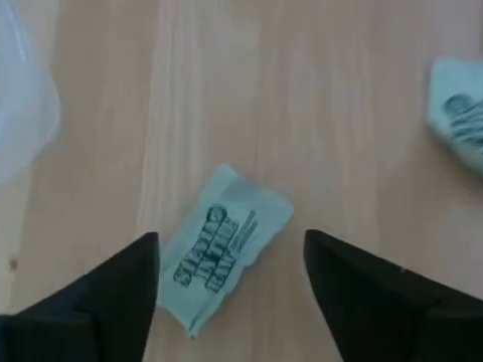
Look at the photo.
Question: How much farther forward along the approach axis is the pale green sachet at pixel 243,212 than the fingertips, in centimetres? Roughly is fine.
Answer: 2 cm

